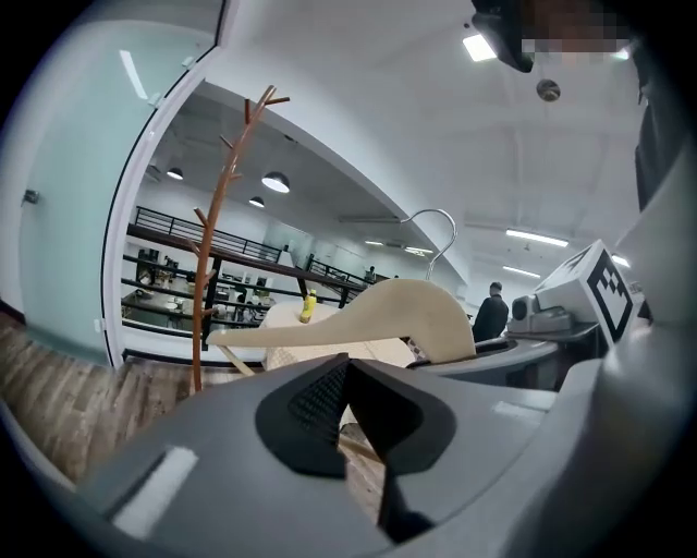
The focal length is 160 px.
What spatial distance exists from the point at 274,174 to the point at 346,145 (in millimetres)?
1723

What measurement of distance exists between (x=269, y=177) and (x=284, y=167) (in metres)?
2.62

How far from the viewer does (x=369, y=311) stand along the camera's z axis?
0.418ft

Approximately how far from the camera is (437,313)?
0.11 metres

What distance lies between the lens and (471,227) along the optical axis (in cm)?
412.8

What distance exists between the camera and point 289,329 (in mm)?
149

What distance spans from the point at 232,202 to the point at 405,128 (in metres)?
6.65

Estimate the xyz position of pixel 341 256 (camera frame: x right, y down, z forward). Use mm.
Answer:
(-356, -1006, 8286)

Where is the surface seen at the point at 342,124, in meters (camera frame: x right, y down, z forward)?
(-0.062, -1.595, 1.363)

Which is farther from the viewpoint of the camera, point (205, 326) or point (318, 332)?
point (205, 326)

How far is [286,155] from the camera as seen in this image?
378.5cm

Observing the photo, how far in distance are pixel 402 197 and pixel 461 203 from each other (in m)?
2.57

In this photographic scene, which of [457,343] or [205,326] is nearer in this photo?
[457,343]

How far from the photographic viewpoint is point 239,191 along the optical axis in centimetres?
580.6

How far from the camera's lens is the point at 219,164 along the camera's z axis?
436.6cm

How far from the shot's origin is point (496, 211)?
311.2cm

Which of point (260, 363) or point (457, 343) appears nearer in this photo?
point (457, 343)
